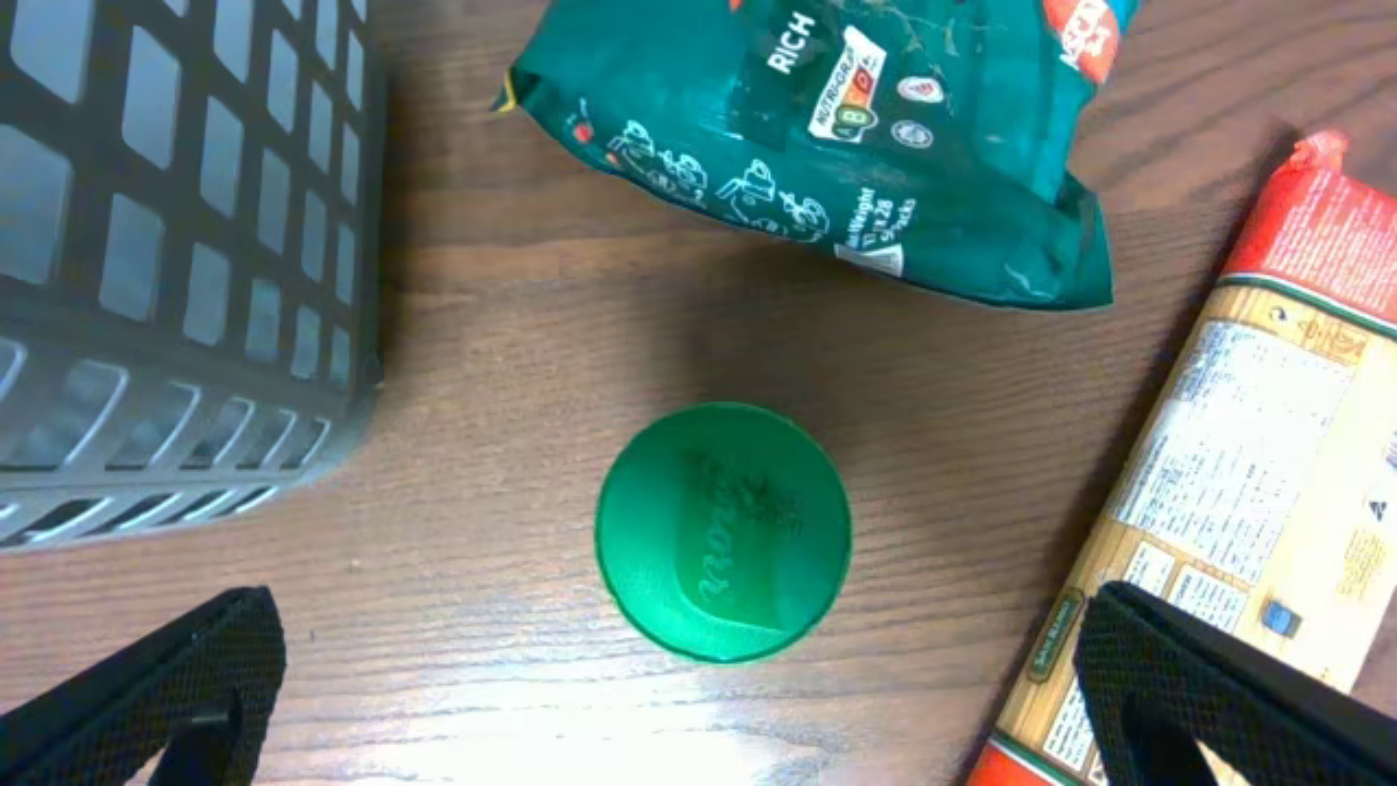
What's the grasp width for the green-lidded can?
approx. 0.064m
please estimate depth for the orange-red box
approx. 0.227m
